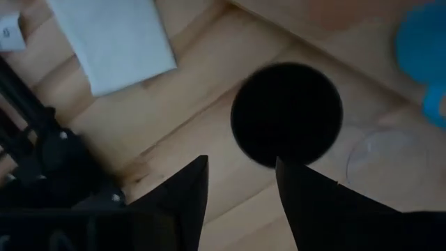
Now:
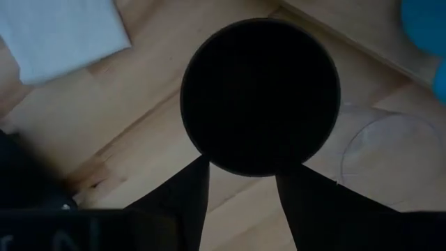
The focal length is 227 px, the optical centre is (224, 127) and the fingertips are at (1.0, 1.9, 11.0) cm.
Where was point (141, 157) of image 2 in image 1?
[178, 158]
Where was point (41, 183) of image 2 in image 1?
[98, 176]
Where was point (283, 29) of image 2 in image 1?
[302, 69]
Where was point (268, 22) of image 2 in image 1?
[293, 65]
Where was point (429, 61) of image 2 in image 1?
[420, 88]
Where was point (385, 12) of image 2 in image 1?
[384, 48]
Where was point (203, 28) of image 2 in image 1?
[237, 54]
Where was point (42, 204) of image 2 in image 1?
[96, 194]
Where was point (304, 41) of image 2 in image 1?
[318, 78]
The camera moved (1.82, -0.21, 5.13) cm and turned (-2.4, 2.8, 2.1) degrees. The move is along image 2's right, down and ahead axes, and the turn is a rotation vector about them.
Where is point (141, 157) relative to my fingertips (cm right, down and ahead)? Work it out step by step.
Same point in image 1: (178, 158)
Lens distortion: small
Corrected for the turn = (178, 158) rotated by (2.4, -2.8, -2.1) degrees = (168, 151)
Parallax in x = 168 − 141 = 27 px
Pixels from centre = 168 − 224 = -56 px
Depth = (focal length × move right − pixels from centre × move ahead) / parallax = (227 × 1.82 − (-56) × 5.13) / 27 = (413.14 − (-287.28)) / 27 = 700.42 / 27 = 25.9 cm
Right of the camera ≈ -9.6 cm
Down from the camera ≈ 3.5 cm
Offset = (right, down, depth) − fingertips = (-9.6, 3.5, 25.9) − (1.0, 1.9, 11.0) = (-10.6, 1.6, 14.9) cm
Between the fingers? no
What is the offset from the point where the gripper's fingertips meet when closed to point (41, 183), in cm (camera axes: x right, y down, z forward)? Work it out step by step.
Same point in image 1: (98, 176)
Lens distortion: small
Corrected for the turn = (98, 176) rotated by (2.4, -2.8, -2.1) degrees = (86, 172)
Parallax in x = 86 − 41 = 45 px
Pixels from centre = 86 − 224 = -138 px
Depth = (focal length × move right − pixels from centre × move ahead) / parallax = (227 × 1.82 − (-138) × 5.13) / 45 = (413.14 − (-707.94)) / 45 = 1121.08 / 45 = 24.9 cm
Right of the camera ≈ -20.4 cm
Down from the camera ≈ 6.2 cm
Offset = (right, down, depth) − fingertips = (-20.4, 6.2, 24.9) − (1.0, 1.9, 11.0) = (-21.4, 4.3, 13.9) cm
Between the fingers? no
